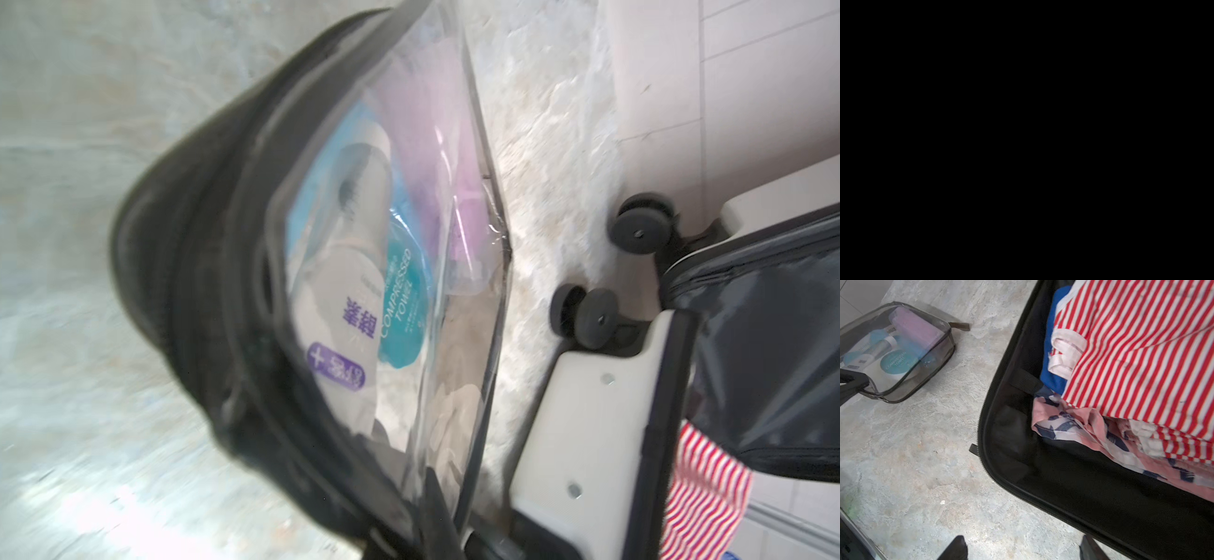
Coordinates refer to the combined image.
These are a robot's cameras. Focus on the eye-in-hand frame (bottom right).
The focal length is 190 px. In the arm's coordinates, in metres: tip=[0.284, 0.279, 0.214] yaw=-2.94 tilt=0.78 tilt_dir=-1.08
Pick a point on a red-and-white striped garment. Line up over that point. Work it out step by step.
Red-and-white striped garment: pixel (1185, 355)
Going straight down, the gripper lands at: (1055, 510)
Offset right in the picture ≈ 0.152 m
Offset up in the picture ≈ 0.153 m
Picture right, in the arm's axes = (cos(yaw), sin(yaw)) = (cos(-2.94), sin(-2.94)) = (-0.980, -0.200)
Picture up, in the arm's axes = (-sin(yaw), cos(yaw)) = (0.200, -0.980)
Move = offset right × picture right + offset up × picture up = 0.152 × (-0.980, -0.200) + 0.153 × (0.200, -0.980) = (-0.118, -0.180) m
New position = tip + move = (0.284, 0.279) + (-0.118, -0.180) = (0.166, 0.099) m
Length of the move = √((-0.118)² + (-0.180)²) = 0.215 m
Lined up already (within 0.02 m)? 0.215 ≥ 0.02, so no
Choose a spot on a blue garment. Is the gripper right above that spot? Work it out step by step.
Blue garment: pixel (1052, 382)
Going straight down, the gripper lands at: (1055, 510)
Offset right in the picture ≈ 0.012 m
Offset up in the picture ≈ 0.155 m
Picture right, in the arm's axes = (cos(yaw), sin(yaw)) = (cos(-2.94), sin(-2.94)) = (-0.980, -0.200)
Picture up, in the arm's axes = (-sin(yaw), cos(yaw)) = (0.200, -0.980)
Move = offset right × picture right + offset up × picture up = 0.012 × (-0.980, -0.200) + 0.155 × (0.200, -0.980) = (0.019, -0.154) m
New position = tip + move = (0.284, 0.279) + (0.019, -0.154) = (0.303, 0.125) m
Length of the move = √(0.019² + (-0.154)²) = 0.155 m
Lined up (within 0.02 m)? 0.155 ≥ 0.02, so no
